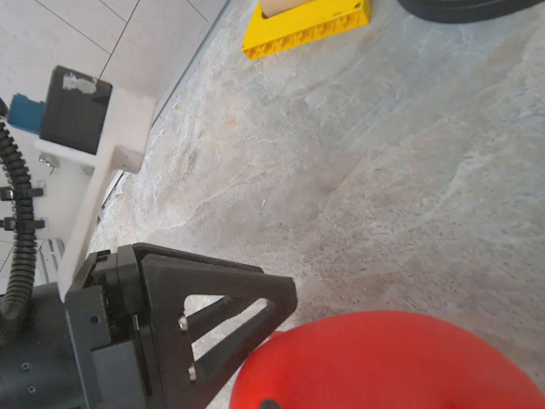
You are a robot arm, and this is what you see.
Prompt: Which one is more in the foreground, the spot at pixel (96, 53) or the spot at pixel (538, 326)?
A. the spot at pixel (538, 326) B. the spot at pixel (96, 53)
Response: A. the spot at pixel (538, 326)

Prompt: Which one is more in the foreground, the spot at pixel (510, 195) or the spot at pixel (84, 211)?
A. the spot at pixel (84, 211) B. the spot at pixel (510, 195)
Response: A. the spot at pixel (84, 211)

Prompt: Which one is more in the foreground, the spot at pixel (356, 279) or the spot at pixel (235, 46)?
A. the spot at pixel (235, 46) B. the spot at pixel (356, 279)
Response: B. the spot at pixel (356, 279)

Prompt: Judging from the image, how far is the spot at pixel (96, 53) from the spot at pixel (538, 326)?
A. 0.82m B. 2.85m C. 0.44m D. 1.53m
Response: C. 0.44m

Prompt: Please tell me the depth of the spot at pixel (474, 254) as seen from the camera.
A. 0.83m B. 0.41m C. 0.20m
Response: C. 0.20m

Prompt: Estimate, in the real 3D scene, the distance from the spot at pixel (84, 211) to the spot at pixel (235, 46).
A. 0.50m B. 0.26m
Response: B. 0.26m

